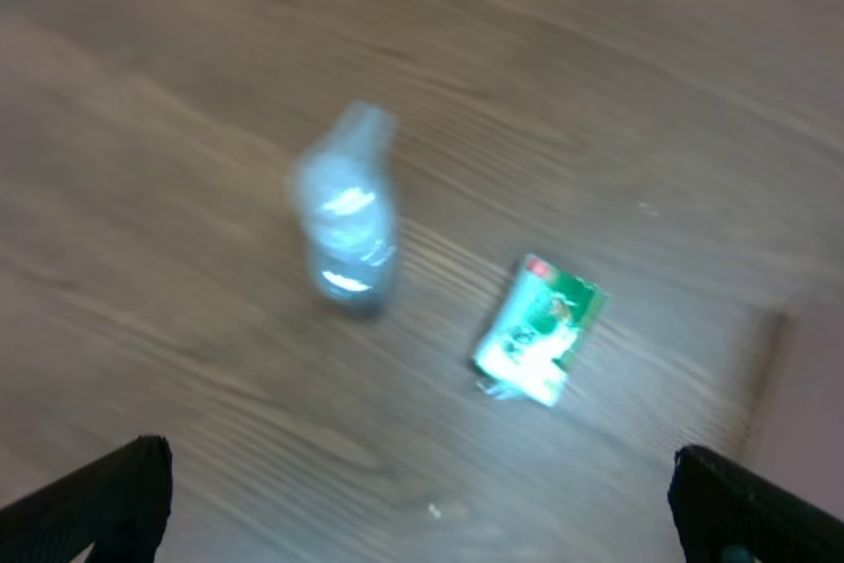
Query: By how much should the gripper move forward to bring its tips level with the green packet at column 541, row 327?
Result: Around 22.2 centimetres.
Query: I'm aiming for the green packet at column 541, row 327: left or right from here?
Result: Right.
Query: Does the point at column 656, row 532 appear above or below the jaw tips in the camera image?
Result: Below.
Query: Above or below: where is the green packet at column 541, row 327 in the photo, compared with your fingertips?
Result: Above.
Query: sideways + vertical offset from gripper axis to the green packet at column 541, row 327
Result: Right by 7.6 centimetres / down by 10.4 centimetres.
